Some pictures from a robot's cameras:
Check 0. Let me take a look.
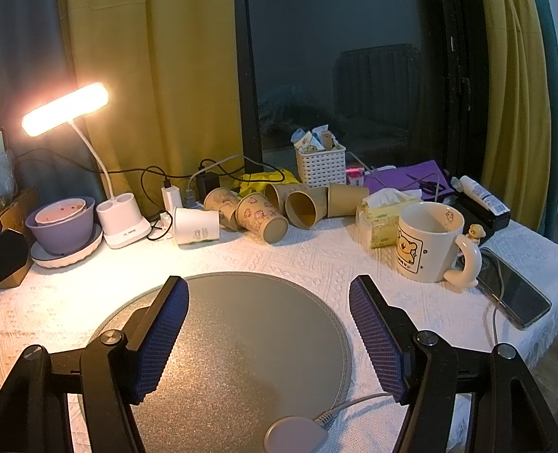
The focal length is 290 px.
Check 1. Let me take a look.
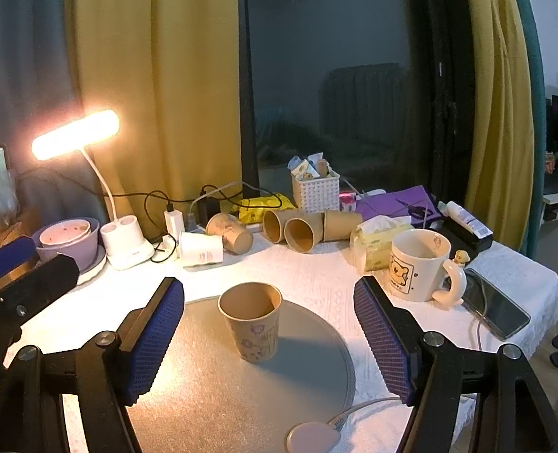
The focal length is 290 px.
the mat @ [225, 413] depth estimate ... 277 mm.
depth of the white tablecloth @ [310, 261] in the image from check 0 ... 464 mm.
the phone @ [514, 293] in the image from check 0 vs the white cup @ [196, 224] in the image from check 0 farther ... The white cup.
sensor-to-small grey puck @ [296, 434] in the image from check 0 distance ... 206 mm.
